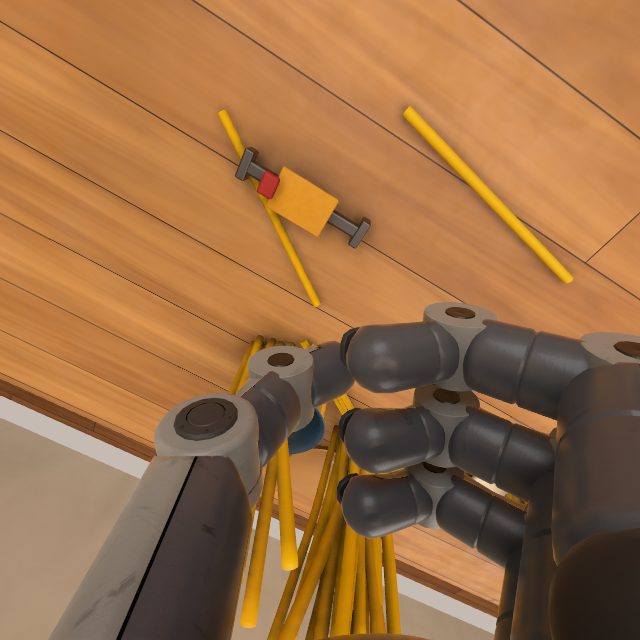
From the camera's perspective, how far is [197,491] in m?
0.077

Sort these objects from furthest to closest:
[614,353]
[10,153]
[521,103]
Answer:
1. [10,153]
2. [521,103]
3. [614,353]

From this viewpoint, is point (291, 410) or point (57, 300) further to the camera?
point (57, 300)

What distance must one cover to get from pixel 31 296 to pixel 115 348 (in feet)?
0.419

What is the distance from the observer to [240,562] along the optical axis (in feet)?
0.246

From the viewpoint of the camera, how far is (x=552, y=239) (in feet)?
1.138

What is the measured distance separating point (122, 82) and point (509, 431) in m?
0.422

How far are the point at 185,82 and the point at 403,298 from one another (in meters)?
0.308

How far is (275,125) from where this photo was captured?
32.9 cm

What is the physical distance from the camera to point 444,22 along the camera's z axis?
275 mm

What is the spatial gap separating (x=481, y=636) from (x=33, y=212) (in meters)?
3.337

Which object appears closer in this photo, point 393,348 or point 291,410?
point 393,348

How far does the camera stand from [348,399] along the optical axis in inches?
19.12

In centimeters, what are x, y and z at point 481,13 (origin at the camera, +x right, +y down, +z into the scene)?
(12.6, -24.0, 27.0)

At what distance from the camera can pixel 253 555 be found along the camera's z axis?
0.850 feet

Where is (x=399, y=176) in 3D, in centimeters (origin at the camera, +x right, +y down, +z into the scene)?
(7.8, -14.0, 33.7)

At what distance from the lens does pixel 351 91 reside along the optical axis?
30.7 cm

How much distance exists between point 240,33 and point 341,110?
10.6cm

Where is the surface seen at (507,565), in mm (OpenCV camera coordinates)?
(56, 74, 104)

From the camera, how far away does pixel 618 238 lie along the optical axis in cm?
33.8

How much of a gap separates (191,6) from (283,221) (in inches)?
7.56

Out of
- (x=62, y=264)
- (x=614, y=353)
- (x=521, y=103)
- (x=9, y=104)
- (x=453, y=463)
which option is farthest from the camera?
(x=62, y=264)

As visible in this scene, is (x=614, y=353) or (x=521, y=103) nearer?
(x=614, y=353)
